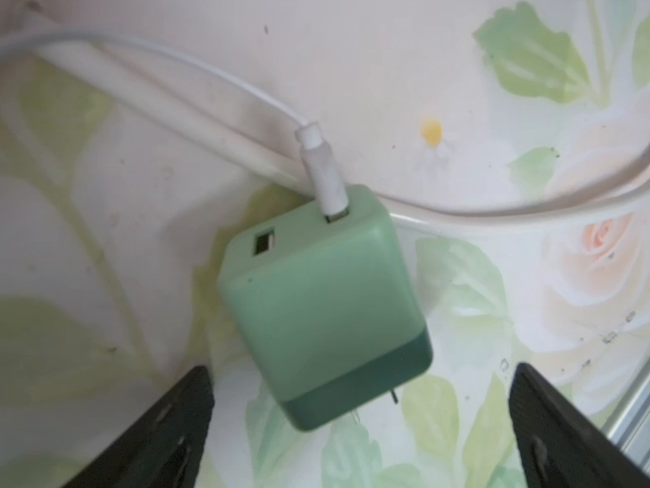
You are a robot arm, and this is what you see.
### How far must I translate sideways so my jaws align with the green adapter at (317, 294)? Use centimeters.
1.1cm to the left

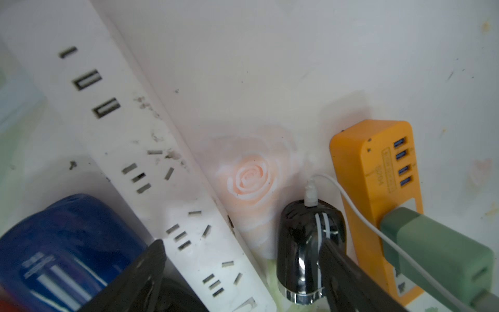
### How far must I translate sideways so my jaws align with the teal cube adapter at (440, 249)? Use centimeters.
11.5cm to the right

